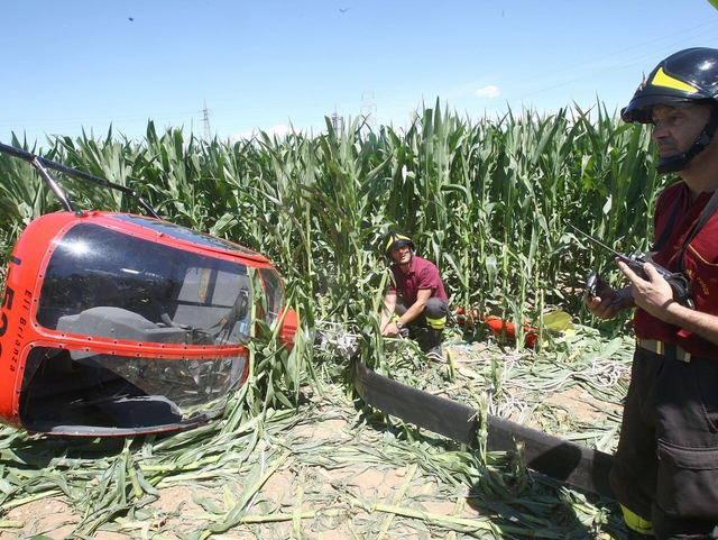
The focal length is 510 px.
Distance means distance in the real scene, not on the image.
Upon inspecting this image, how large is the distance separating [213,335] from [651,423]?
215cm

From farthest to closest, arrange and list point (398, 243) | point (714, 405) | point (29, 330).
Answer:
point (398, 243) > point (29, 330) > point (714, 405)

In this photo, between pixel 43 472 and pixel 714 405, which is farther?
pixel 43 472

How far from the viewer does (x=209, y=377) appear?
9.56ft

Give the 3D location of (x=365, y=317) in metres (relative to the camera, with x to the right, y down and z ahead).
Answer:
(0.04, 0.31, 3.35)

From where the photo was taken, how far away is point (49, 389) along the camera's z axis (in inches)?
117

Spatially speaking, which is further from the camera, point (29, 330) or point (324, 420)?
point (324, 420)

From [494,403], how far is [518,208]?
2.08 metres

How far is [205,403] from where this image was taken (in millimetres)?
2936

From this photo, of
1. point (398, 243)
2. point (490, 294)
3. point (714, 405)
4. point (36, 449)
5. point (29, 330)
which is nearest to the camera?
point (714, 405)

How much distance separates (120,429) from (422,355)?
190 centimetres

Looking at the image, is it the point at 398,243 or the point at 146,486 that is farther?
the point at 398,243

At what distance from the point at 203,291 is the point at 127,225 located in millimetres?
552

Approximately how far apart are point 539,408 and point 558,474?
1037 millimetres

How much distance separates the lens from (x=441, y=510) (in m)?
2.38

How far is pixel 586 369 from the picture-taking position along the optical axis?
397 centimetres

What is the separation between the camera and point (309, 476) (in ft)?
8.57

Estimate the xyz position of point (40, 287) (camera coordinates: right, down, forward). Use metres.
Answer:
(-1.51, 0.09, 2.44)

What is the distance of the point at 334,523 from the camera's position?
7.49 feet

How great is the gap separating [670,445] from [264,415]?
2.14 metres

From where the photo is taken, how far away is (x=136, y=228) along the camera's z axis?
2730 millimetres

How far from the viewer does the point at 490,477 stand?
2.54m

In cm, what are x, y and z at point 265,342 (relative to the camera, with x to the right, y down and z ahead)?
(-56, 44, 306)
